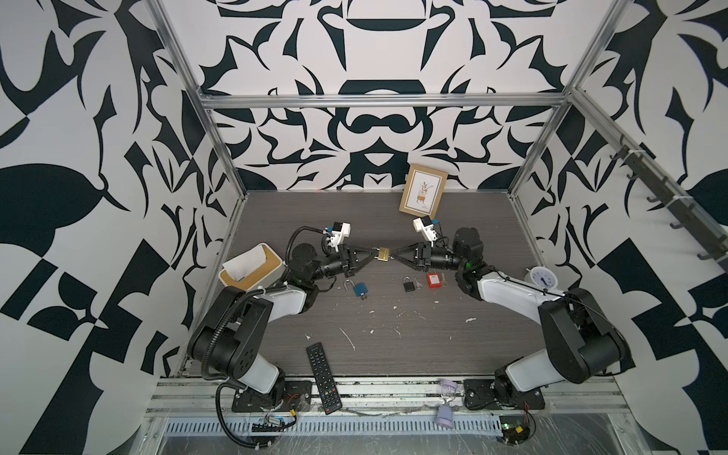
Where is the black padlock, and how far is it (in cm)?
(408, 285), 96.3 cm
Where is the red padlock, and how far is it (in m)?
(434, 280), 0.961 m
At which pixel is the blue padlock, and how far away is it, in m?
(359, 288), 0.961 m
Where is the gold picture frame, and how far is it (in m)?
(423, 190), 1.118 m
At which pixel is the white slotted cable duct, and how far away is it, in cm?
(366, 427), 71.6 cm
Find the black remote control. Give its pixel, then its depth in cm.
(330, 397), 74.2 cm
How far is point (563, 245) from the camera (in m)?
0.981
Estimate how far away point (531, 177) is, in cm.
118.4
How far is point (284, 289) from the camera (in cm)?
61.7
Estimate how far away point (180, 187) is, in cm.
87.4
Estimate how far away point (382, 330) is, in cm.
86.9
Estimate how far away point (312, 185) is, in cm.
126.3
